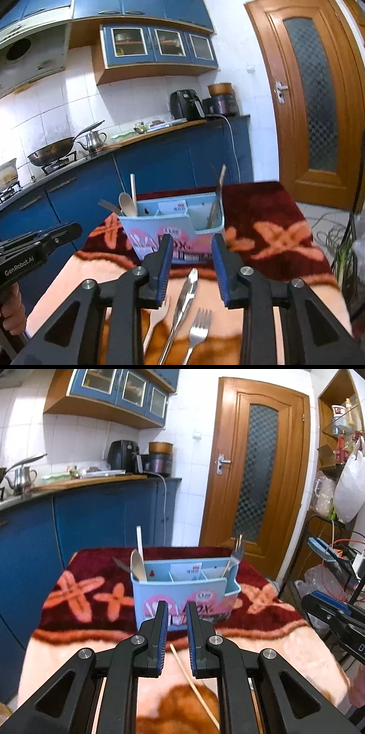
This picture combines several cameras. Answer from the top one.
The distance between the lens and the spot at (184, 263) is 29.5 cm.
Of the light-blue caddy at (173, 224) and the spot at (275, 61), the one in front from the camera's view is the light-blue caddy at (173, 224).
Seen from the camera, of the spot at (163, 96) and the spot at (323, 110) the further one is the spot at (163, 96).
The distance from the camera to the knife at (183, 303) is 21.2 cm.
